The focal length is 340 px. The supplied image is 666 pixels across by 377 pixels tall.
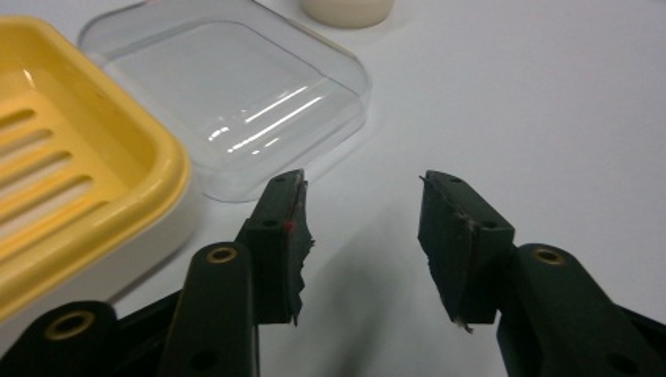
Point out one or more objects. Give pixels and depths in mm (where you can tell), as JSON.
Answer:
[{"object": "soap", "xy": [346, 8]}, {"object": "dish", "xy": [71, 181], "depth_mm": 142}, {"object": "lid", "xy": [236, 87], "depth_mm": 182}]

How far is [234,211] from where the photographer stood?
143mm

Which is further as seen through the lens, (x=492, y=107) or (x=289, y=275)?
(x=492, y=107)

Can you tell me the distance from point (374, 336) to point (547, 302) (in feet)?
0.218

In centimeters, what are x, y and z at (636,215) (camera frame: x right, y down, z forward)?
(13.3, 1.2, 14.8)

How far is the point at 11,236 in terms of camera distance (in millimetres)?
127

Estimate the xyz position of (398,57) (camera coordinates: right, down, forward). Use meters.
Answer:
(0.040, -0.081, 0.210)

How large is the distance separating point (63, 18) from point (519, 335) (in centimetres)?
28.5

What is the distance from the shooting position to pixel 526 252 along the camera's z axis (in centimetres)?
6.9

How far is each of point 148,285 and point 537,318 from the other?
12.3 cm

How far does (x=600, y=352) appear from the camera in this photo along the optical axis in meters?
0.048

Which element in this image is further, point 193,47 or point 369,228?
point 193,47

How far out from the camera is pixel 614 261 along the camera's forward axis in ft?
0.438

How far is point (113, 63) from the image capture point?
0.186 metres

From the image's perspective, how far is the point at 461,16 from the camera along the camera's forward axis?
9.87 inches

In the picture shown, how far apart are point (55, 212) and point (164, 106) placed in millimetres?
67

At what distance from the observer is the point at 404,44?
8.64 inches

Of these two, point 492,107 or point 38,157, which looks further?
point 492,107
